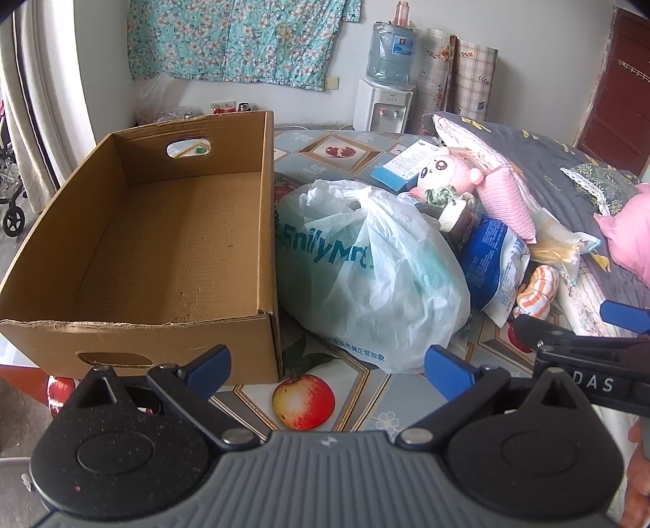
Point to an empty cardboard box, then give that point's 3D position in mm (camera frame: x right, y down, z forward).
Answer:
(163, 244), at (-227, -45, 372)

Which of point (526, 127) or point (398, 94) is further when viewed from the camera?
point (526, 127)

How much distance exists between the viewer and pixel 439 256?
0.26 meters

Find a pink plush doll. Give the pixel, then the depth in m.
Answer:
(447,175), 0.404 m

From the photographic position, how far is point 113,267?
13.30 inches

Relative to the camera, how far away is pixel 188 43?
1213 mm

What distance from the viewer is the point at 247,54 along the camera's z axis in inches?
54.26

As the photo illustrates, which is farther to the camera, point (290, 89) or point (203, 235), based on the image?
point (290, 89)

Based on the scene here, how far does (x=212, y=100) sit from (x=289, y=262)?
5.964ft

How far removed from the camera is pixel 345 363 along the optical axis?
293 millimetres

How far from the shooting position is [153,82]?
131.7 cm

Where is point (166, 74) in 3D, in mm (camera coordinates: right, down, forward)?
(-963, -1201, 1313)

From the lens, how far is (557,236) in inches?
13.81

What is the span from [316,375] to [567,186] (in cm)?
76.1

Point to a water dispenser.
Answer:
[386,98]

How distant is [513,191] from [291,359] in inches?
13.53

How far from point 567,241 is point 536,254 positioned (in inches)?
2.20

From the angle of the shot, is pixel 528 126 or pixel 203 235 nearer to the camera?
pixel 203 235

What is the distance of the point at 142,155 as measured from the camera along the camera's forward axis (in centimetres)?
42.5

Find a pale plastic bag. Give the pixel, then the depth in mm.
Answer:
(366, 268), 259 mm

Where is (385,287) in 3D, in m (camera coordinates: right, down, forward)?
(0.046, 0.008, 0.246)
